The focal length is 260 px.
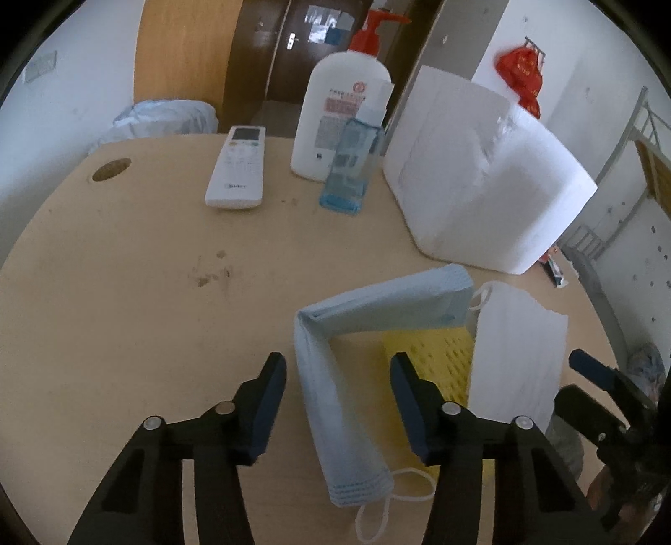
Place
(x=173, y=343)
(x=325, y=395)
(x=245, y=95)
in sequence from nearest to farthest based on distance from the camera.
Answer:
(x=325, y=395)
(x=173, y=343)
(x=245, y=95)

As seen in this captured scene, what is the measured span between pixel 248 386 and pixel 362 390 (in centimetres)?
7.4

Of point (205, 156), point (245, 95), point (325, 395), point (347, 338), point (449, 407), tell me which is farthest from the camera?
point (245, 95)

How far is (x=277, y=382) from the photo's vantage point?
99 mm

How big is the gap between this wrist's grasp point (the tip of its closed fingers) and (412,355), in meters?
0.042

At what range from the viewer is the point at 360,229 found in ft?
0.751

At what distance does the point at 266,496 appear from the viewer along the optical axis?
0.092 m

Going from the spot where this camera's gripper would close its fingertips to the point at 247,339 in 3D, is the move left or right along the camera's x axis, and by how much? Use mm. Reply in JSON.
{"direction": "left", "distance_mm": 51}

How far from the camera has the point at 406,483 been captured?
0.111m

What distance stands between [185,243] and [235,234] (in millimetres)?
40

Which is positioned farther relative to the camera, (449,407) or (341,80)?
(341,80)

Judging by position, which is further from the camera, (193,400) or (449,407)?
(193,400)

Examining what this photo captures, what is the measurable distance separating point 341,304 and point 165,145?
336 millimetres

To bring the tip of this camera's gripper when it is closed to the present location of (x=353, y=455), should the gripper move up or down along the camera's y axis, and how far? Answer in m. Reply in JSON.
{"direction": "down", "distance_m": 0.031}

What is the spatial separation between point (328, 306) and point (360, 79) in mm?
201

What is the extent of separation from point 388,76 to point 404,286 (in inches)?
8.19

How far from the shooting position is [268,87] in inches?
103.81

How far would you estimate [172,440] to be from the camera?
6.0cm

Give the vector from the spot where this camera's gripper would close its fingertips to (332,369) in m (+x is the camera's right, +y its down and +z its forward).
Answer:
(-0.002, -0.001, -0.021)

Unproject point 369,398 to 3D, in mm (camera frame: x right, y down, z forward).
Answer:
(19, 61, 139)

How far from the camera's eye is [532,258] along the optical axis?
24.2cm

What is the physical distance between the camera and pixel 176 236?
0.557ft

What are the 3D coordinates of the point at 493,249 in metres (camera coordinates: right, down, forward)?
(0.157, -0.043, 0.223)

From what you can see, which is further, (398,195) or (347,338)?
(398,195)

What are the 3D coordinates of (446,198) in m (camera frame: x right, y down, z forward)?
(0.090, -0.076, 0.190)

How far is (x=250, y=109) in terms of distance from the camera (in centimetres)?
193.1
